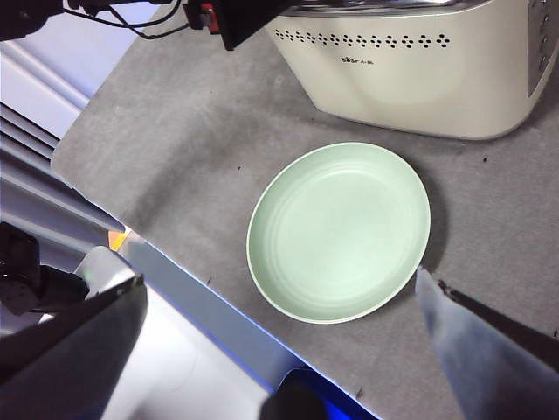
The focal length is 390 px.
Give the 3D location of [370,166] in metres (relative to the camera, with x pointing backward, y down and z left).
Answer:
(-0.425, -0.045, -0.091)

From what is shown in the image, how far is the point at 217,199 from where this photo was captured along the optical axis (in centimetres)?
53.1

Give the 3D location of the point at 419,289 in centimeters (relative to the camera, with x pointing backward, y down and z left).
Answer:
(-13.5, 2.7, -4.5)

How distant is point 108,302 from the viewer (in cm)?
10.4

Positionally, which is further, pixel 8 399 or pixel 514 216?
pixel 514 216

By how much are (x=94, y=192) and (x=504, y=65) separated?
2.046ft

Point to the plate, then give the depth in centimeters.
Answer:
(339, 229), 41.6 centimeters

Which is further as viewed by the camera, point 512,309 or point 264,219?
point 264,219

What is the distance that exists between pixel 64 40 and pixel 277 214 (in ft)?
4.104

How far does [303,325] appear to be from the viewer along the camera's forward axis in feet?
1.303

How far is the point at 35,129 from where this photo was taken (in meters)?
1.354

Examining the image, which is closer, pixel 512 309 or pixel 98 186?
pixel 512 309

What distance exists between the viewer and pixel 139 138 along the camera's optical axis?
680 millimetres

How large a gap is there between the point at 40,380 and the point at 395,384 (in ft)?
1.032

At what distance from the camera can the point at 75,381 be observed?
3.58 inches

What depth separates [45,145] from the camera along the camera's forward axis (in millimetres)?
1392

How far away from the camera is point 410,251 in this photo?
36.9 cm

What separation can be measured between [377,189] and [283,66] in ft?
0.896
